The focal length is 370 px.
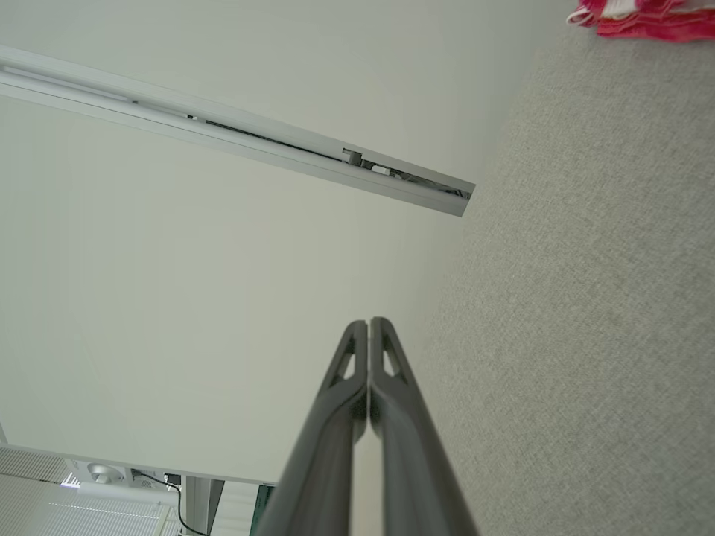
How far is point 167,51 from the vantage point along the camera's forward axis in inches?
23.73

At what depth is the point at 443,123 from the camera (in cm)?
65.4

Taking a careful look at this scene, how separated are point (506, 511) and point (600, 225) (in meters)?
0.170

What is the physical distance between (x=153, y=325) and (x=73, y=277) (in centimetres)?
18.5

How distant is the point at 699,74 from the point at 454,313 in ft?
0.766

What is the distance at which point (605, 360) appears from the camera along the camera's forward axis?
0.545 feet

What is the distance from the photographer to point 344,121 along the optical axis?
654 mm

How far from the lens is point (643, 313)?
155 mm

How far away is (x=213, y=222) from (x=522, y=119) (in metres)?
0.582

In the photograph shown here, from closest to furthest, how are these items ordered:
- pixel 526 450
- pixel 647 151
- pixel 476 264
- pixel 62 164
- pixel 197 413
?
pixel 647 151 → pixel 526 450 → pixel 476 264 → pixel 62 164 → pixel 197 413

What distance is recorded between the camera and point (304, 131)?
66.1 centimetres

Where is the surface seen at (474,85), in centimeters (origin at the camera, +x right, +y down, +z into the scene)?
(19.5, -30.2, 62.5)

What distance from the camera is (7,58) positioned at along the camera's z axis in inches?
23.37

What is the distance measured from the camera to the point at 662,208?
161mm

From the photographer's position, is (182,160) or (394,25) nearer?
(394,25)

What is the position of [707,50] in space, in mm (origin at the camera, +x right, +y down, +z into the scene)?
(156, -98, 160)

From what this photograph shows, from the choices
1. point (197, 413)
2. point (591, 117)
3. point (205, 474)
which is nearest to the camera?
point (591, 117)

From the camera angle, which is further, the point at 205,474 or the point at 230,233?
the point at 205,474

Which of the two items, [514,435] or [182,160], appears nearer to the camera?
[514,435]

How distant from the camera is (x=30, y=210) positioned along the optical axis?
0.712 meters

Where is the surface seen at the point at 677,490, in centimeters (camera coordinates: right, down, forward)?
(11.8, 8.2, 12.2)

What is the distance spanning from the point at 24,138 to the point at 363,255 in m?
0.637

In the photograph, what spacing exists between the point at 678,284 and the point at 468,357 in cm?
16.5
